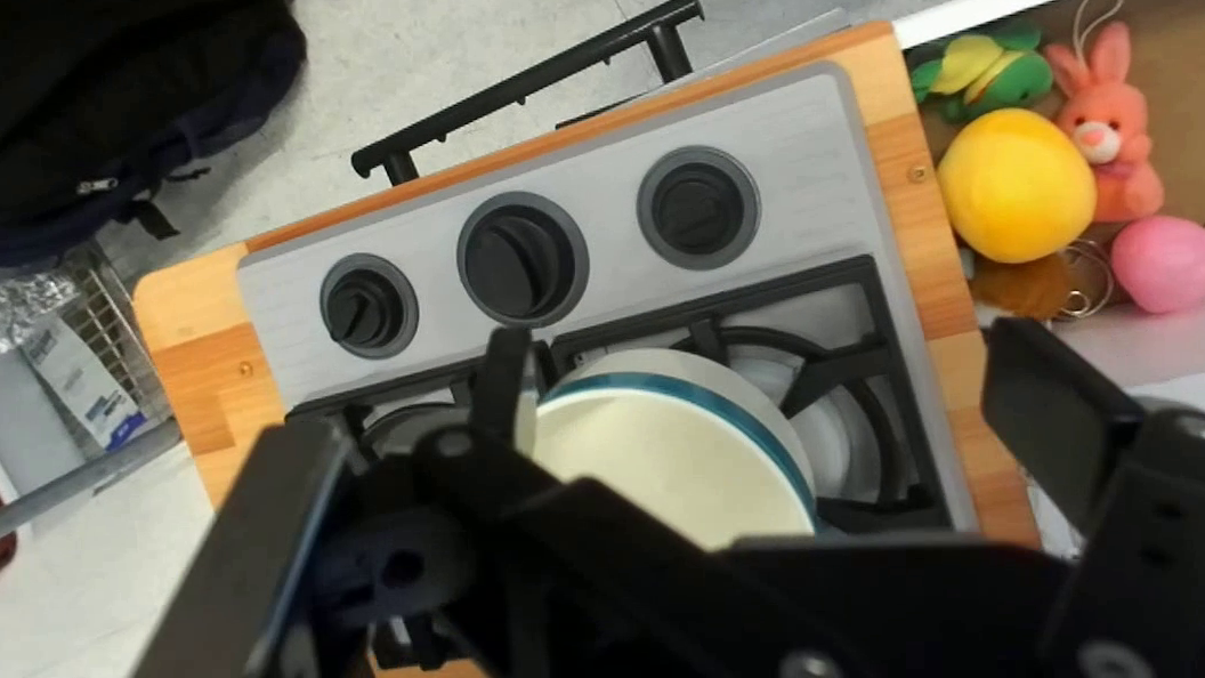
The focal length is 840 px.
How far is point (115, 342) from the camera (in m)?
1.00
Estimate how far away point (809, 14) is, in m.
0.82
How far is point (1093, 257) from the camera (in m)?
0.39
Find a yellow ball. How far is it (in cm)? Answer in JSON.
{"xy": [1015, 185], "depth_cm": 33.2}
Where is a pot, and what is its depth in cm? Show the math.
Location: (666, 455)
Endpoints: (561, 382), (814, 505)
Apparent size = sqrt((814 - 561)^2 + (505 - 382)^2) = 281 px
True size ≈ 8.9 cm
Distance from the camera = focal length * true size / apparent size = 840 * 8.9 / 281 = 26.6 cm
